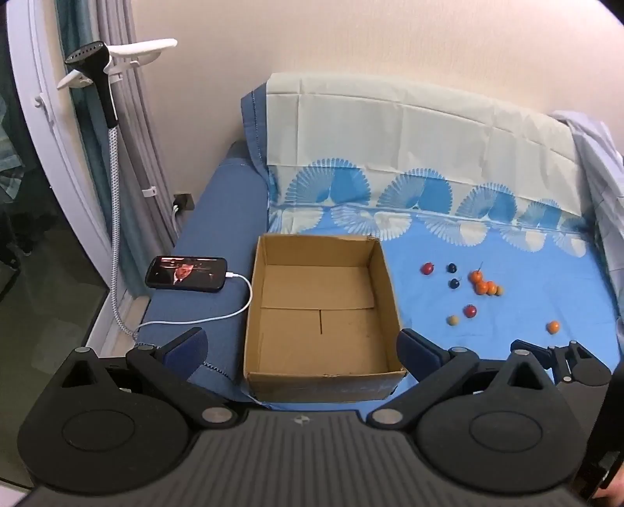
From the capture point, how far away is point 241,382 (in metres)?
0.488

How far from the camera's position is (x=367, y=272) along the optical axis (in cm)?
71.8

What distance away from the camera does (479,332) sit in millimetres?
617

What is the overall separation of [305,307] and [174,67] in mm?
911

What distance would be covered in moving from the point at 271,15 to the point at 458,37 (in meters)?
0.603

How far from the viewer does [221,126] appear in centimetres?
94.7

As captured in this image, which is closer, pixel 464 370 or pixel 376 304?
pixel 464 370

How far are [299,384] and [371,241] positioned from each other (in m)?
0.367

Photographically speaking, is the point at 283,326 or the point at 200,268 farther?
the point at 283,326

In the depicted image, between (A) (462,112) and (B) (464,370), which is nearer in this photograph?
(B) (464,370)

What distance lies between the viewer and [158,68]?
768mm

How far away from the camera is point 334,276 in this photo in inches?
27.89

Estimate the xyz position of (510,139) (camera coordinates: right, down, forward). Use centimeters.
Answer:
(68.9, -40.4, 72.6)

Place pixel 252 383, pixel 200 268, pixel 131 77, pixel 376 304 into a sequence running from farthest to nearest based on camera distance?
pixel 131 77 → pixel 376 304 → pixel 200 268 → pixel 252 383

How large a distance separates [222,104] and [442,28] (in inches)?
31.38

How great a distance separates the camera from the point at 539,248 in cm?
80.5

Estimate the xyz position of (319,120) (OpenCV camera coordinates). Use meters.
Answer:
(0.042, -0.398, 0.760)

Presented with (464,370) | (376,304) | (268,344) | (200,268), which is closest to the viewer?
(464,370)

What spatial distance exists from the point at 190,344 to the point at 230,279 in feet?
1.442

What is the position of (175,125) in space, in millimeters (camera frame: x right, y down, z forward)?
(-490, -512, 941)

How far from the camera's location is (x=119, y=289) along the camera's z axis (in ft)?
3.488

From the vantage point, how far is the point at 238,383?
480 millimetres

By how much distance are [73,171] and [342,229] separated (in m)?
0.984
